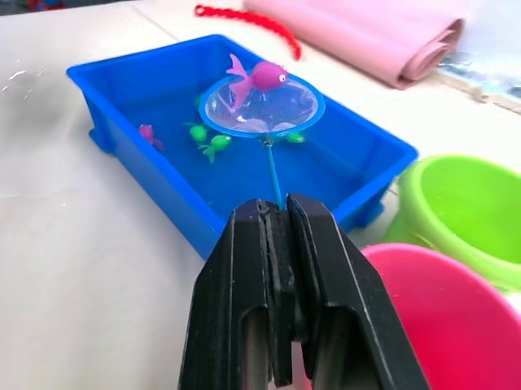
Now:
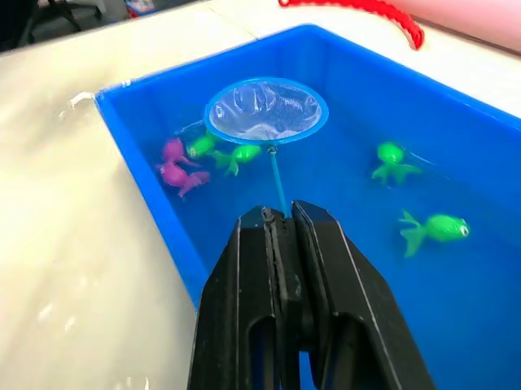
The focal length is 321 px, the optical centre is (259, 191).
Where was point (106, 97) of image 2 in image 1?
[74, 74]
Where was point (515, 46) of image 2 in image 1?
[358, 64]
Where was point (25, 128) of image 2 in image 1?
out of view
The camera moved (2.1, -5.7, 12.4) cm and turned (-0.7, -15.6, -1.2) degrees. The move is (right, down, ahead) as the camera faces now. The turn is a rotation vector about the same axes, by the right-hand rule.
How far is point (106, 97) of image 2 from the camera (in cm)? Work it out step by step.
Same point in image 1: (74, 74)
Lens distortion: small
Corrected for the turn = (74, 74) rotated by (0.7, 15.6, 1.2) degrees = (178, 79)
Parallax in x = 178 - 106 = 72 px
Pixels from centre = 178 - 259 = -81 px
Depth = (focal length × move right - pixels from centre × move ahead) / parallax = (321 × 2.1 - (-81) × 12.4) / 72 = (674.1 - (-1004.4)) / 72 = 1678.5 / 72 = 23.3 cm
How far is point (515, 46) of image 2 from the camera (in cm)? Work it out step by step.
Same point in image 1: (358, 64)
Lens distortion: too large to triangulate
Depth ≈ 40.2 cm
